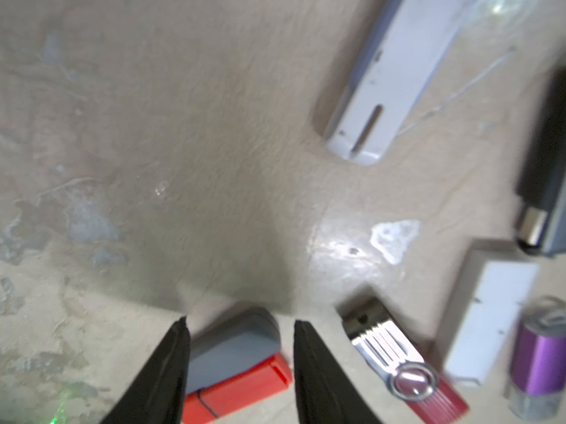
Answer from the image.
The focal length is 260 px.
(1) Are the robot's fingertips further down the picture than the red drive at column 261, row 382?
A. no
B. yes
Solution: A.
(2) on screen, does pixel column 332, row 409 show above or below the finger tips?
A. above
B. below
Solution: B.
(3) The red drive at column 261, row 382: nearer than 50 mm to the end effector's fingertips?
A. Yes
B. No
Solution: A.
